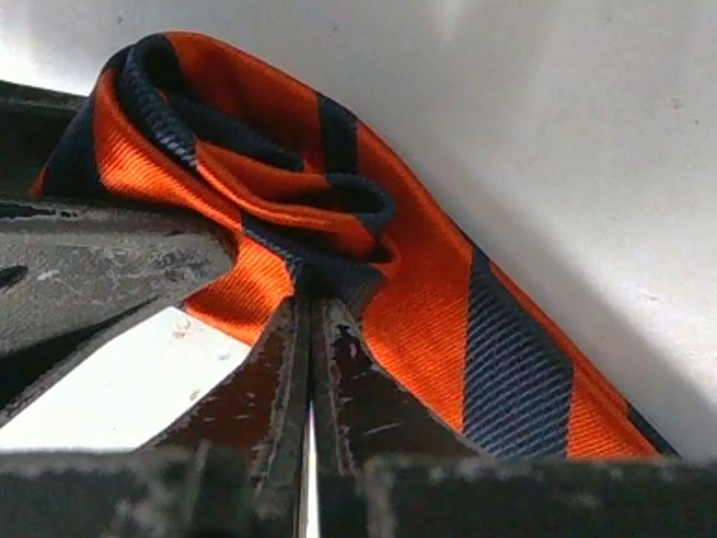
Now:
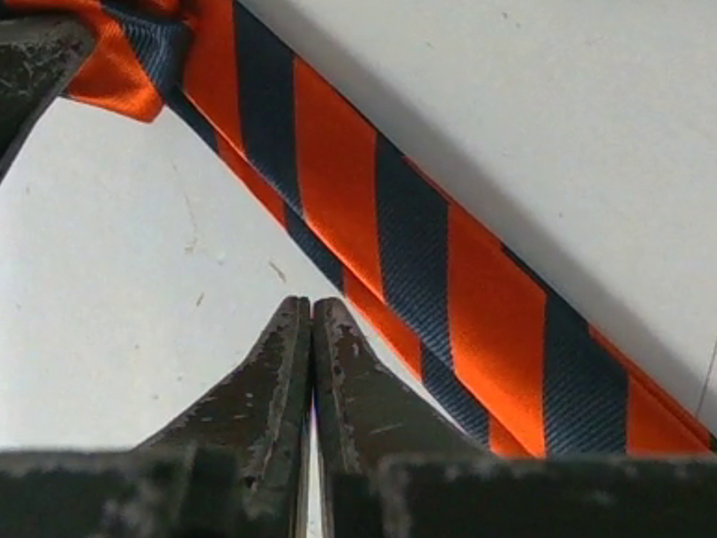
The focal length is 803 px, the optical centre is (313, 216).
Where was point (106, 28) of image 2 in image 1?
moved
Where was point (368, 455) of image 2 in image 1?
on the gripper
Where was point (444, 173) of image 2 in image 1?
[553, 306]
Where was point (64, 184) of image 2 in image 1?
hidden
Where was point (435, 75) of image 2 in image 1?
[550, 172]
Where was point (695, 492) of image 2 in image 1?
on the gripper
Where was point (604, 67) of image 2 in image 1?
out of view
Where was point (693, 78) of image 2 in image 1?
out of view
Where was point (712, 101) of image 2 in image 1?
out of view
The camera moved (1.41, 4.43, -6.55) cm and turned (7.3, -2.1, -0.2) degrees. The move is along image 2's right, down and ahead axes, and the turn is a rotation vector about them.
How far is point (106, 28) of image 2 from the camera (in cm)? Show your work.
Same point in image 1: it moved, so can't triangulate
Estimated depth ≈ 21.4 cm
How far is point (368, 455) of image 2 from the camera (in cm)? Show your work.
Same point in image 1: it moves with the camera, so can't triangulate
Estimated depth ≈ 7.8 cm
